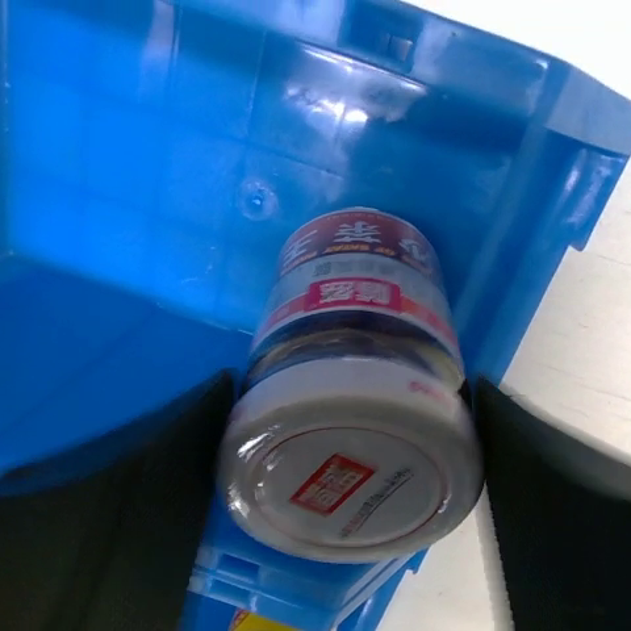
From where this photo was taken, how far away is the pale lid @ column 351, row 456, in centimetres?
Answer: 10.7 centimetres from the camera.
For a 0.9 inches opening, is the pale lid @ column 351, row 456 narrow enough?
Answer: no
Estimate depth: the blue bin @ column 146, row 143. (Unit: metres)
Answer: 0.210 metres.
